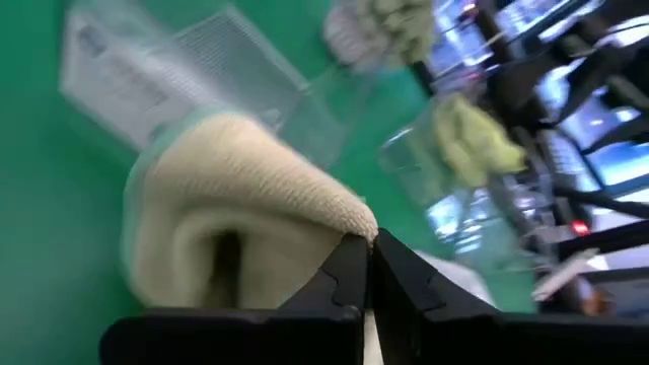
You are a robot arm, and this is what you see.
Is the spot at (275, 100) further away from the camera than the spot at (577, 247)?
no
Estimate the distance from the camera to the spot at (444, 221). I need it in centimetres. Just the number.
48.9
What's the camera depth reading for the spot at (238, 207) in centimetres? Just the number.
10.6
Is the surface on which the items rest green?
Yes, the surface is green.
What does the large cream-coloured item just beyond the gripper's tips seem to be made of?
It seems to be made of a soft, towel-like fabric.
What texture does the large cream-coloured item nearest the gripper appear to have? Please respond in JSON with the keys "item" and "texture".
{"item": "large cream-coloured cloth", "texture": "ribbed"}
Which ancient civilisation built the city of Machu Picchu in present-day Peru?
Machu Picchu was built by the Inca civilisation.
